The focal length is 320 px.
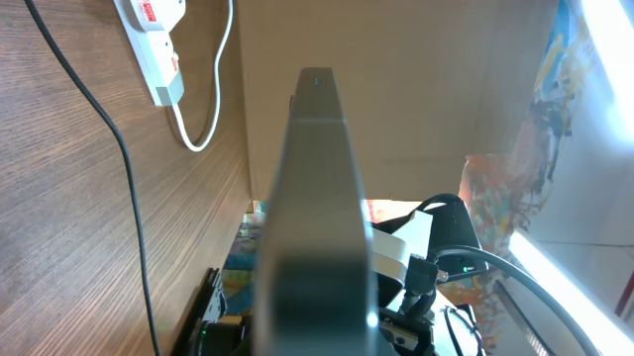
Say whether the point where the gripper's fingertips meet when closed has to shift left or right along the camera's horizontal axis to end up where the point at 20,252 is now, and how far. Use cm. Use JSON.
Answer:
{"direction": "left", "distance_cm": 21.6}

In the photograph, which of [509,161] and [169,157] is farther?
[509,161]

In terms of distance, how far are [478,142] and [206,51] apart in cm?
77.0

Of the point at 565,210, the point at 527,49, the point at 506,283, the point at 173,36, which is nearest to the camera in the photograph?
the point at 173,36

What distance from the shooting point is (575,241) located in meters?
2.746

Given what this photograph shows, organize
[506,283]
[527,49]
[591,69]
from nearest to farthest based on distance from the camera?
[527,49] → [591,69] → [506,283]

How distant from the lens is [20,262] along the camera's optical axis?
23.2cm

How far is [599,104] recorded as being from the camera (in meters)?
2.338

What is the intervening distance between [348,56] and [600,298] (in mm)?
3112

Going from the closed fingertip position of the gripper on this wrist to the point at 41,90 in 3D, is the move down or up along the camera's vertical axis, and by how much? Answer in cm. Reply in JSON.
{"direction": "up", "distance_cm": 10.2}

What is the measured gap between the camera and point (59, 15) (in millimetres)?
260

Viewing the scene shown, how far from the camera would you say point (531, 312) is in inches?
107.29

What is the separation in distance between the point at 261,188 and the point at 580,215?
2.889 meters

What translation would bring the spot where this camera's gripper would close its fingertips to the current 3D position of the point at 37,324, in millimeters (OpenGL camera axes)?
(-217, -80, -152)

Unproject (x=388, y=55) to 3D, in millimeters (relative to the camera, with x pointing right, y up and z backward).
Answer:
(184, 318, -826)

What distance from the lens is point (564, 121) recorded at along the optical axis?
2391 millimetres

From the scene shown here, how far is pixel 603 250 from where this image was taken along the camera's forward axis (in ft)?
8.466

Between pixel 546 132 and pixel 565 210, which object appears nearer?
pixel 546 132

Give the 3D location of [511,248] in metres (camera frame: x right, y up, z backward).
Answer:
(1.709, -0.616, -2.805)

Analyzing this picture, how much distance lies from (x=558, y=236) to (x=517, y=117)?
2471 millimetres

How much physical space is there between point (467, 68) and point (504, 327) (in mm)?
3221

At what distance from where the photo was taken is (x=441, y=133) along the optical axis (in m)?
0.920

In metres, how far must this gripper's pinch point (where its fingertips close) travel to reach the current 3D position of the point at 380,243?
0.073

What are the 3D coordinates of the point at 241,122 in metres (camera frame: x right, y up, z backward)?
(-0.202, 0.150, -0.848)

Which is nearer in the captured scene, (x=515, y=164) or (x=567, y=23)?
(x=567, y=23)

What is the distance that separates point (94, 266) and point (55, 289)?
0.148 feet

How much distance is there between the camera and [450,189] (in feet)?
3.291
